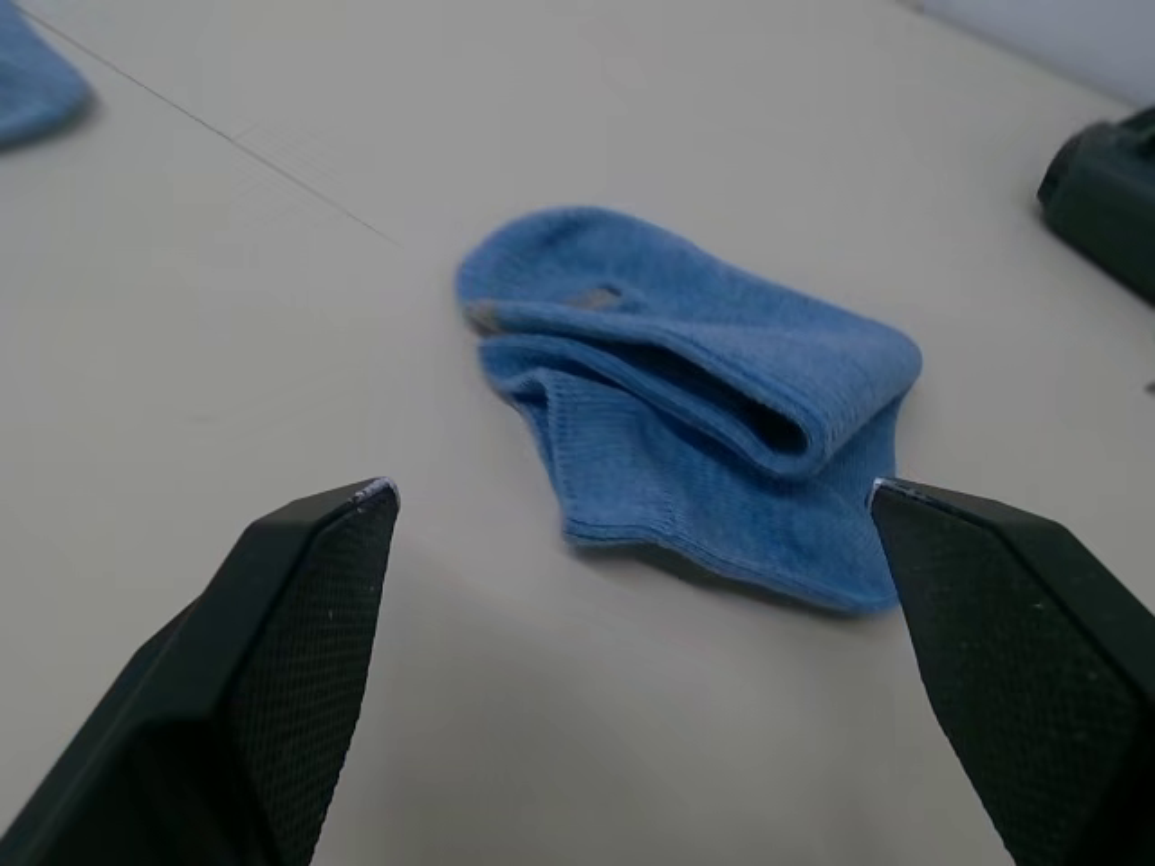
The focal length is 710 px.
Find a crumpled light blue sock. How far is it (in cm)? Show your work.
Position in the image: (695, 399)
Edges: (477, 349), (893, 455)
Span in the image = √((893 − 477)² + (455 − 349)²) = 429 px
Actual span ≈ 10.5 cm
Depth = focal length × actual span ÷ span in the image = 710 × 10.5 ÷ 429 = 17.4 cm
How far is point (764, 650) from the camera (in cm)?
13.5
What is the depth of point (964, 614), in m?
0.078
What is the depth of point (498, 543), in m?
0.138
